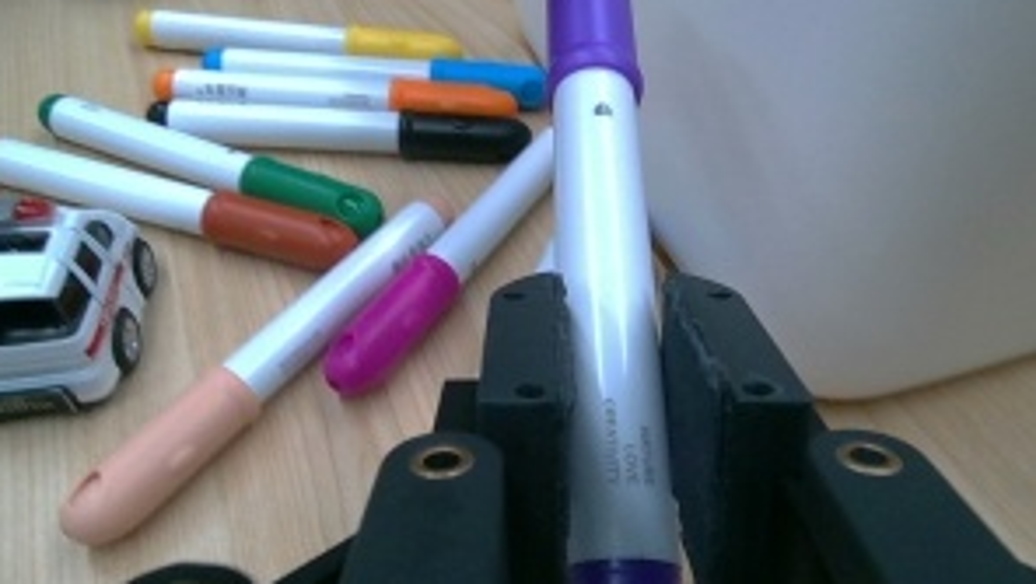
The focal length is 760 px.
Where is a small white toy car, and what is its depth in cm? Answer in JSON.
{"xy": [36, 288], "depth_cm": 17.2}
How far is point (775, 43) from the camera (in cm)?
16.2
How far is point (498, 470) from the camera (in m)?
0.07
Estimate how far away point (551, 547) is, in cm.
7.4
